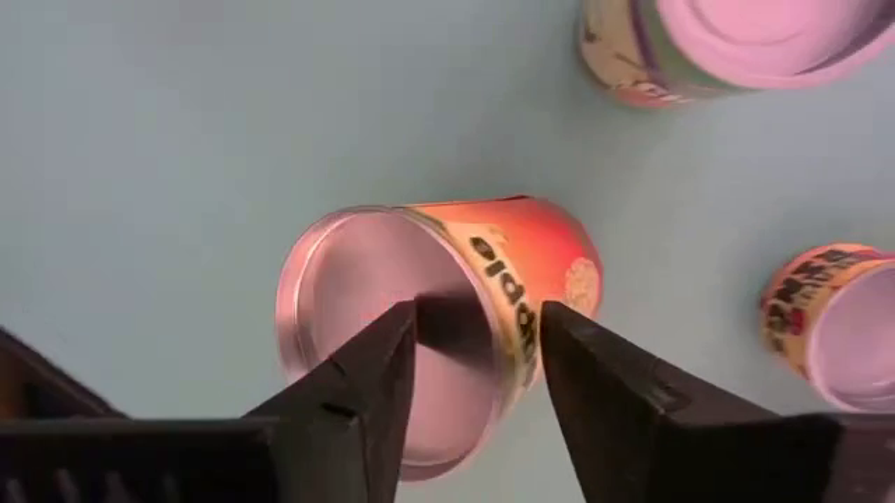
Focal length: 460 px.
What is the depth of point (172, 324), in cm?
25.0
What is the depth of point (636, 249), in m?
0.209
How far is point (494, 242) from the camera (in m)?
0.110
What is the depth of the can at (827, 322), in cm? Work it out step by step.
Real size ≈ 6.5 cm
Edges: (827, 245), (827, 401)
Apparent size = 401 - 245 = 156 px
Distance from the camera = focal length * real size / apparent size = 460 * 6.5 / 156 = 19.2 cm
